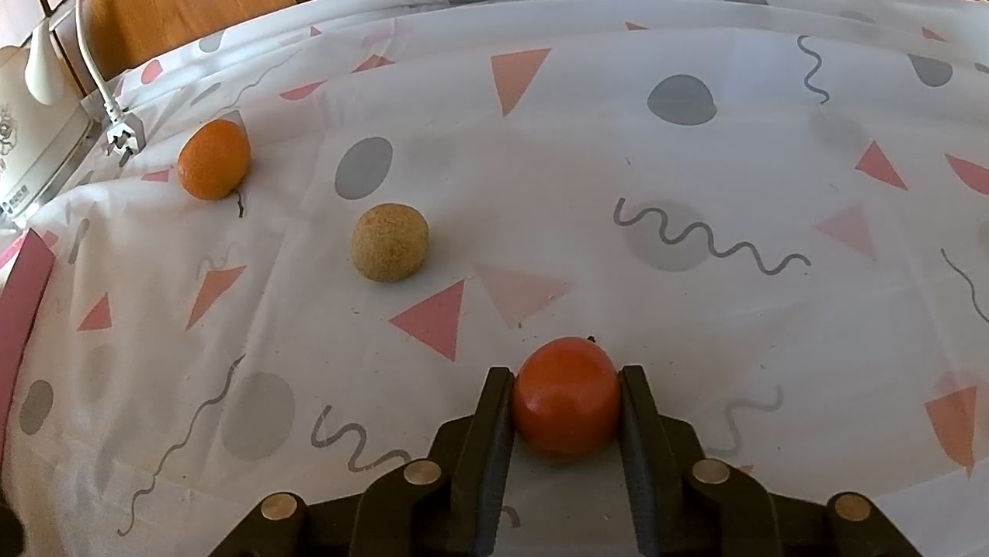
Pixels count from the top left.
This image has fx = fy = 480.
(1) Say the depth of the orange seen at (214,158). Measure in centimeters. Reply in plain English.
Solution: In camera coordinates, the orange seen at (214,158) has a depth of 17.3 centimetres.
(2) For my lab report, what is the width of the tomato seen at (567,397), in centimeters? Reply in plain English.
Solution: The tomato seen at (567,397) is approximately 2.4 centimetres in width.
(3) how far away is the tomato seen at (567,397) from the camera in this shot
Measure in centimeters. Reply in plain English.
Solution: The tomato seen at (567,397) lies at roughly 10.0 centimetres from the camera.
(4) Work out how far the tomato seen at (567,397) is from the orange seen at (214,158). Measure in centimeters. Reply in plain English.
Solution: The tomato seen at (567,397) and the orange seen at (214,158) are 19.2 centimetres apart.
